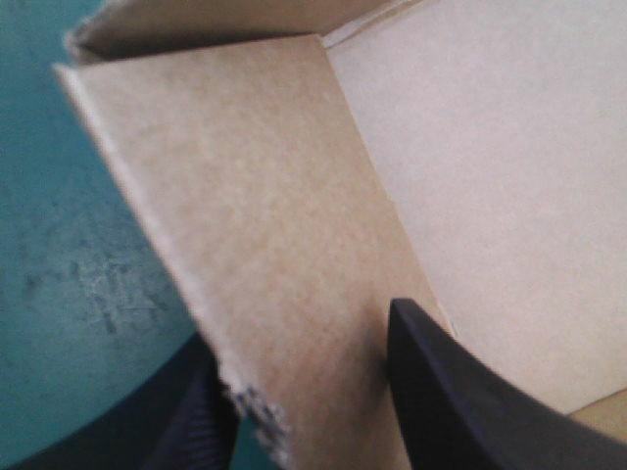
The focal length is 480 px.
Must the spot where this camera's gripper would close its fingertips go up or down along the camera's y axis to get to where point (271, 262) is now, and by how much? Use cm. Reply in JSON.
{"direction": "up", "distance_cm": 2.1}

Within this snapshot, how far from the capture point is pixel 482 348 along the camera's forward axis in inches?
7.96

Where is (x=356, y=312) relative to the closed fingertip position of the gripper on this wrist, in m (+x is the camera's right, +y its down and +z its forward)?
(0.010, -0.005, 0.004)

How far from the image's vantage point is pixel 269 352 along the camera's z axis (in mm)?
87

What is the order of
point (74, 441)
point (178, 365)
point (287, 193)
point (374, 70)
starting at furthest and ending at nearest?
1. point (374, 70)
2. point (287, 193)
3. point (178, 365)
4. point (74, 441)

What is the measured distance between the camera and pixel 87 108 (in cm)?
7.0

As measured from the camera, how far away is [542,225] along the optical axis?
19.2 centimetres

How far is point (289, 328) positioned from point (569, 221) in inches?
5.69

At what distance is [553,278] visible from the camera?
0.643ft

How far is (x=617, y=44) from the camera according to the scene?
0.178m

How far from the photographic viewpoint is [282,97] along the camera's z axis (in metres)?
0.129

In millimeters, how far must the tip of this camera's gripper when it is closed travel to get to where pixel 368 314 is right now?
18

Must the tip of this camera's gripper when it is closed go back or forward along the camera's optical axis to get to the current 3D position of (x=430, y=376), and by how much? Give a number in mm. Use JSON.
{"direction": "back", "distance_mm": 36}

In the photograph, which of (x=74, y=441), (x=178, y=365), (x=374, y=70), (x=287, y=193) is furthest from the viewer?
(x=374, y=70)

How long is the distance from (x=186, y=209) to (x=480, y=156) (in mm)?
138

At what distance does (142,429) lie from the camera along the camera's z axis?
6.9 centimetres

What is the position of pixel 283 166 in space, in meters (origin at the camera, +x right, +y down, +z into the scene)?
(-0.006, -0.011, 0.116)

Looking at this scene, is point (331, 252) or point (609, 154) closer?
point (331, 252)

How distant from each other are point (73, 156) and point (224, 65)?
0.108m

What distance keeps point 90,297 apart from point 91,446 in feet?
0.481

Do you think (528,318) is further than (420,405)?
Yes

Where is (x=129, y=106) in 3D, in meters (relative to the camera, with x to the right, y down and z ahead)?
(-0.028, -0.017, 0.077)

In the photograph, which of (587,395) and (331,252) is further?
(587,395)

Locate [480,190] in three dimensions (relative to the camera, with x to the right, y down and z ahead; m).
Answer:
(0.066, -0.008, 0.189)

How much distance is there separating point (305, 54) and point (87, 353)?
15.0 centimetres

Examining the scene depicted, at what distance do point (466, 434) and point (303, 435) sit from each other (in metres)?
0.033

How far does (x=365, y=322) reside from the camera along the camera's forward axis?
0.418 ft
